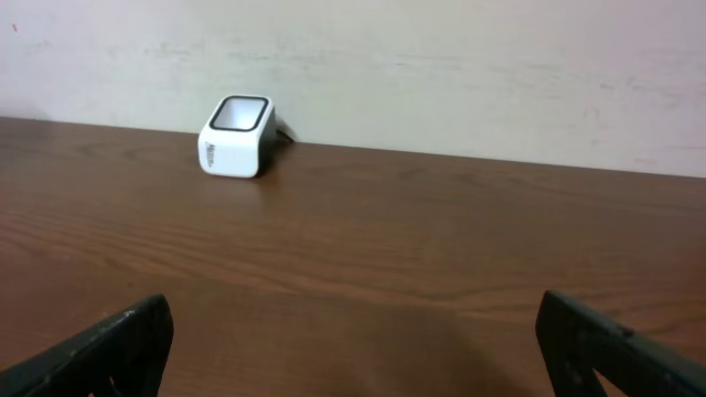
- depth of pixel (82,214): 42 cm
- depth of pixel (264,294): 32 cm
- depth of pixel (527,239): 39 cm
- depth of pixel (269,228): 40 cm
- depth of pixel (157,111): 63 cm
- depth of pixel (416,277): 34 cm
